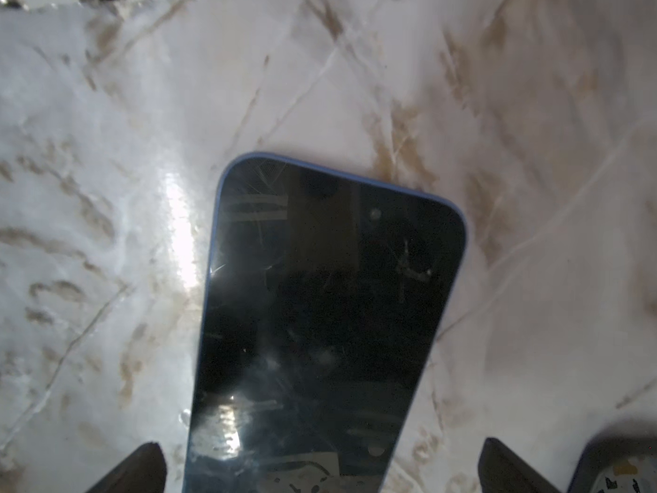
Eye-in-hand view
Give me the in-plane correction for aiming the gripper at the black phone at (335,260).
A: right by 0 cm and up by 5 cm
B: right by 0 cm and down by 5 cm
A
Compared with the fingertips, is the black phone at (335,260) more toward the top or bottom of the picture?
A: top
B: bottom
A
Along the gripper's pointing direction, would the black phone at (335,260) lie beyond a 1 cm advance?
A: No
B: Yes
B
